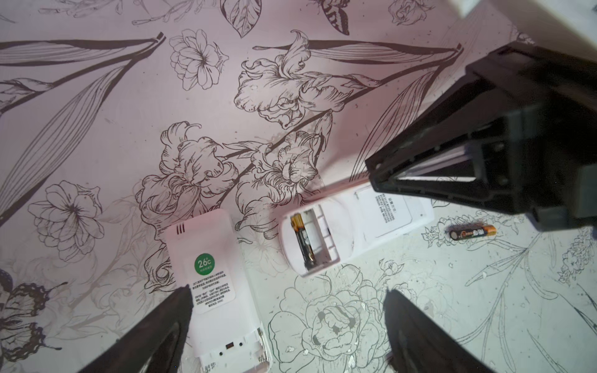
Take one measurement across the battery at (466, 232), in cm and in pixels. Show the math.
True size ≈ 4.7 cm
Edge pixels: (449, 235), (496, 229)
Size in pixels = √((496 − 449)² + (235 − 229)²) = 47 px
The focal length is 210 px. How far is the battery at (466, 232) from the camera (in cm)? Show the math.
Distance from the camera = focal length × true size ÷ size in pixels = 210 × 4.7 ÷ 47 = 21.0 cm
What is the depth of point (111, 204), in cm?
18.5
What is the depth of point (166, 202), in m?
0.191
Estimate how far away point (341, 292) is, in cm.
19.3
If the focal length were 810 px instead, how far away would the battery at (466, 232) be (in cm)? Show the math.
Distance from the camera = focal length × true size ÷ size in pixels = 810 × 4.7 ÷ 47 = 81.0 cm
